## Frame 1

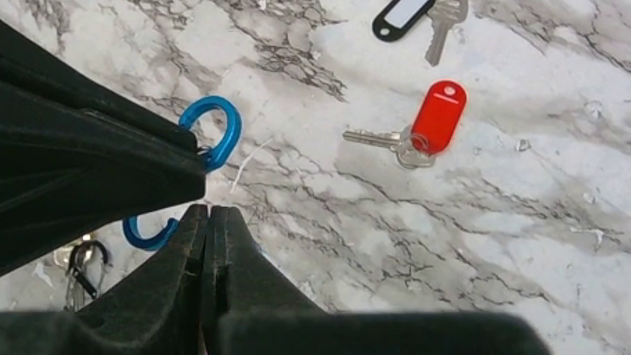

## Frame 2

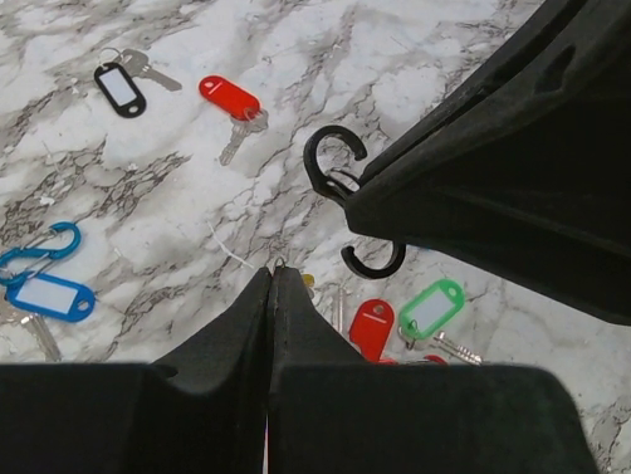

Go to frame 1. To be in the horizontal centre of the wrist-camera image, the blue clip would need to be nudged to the right.
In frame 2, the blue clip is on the left.
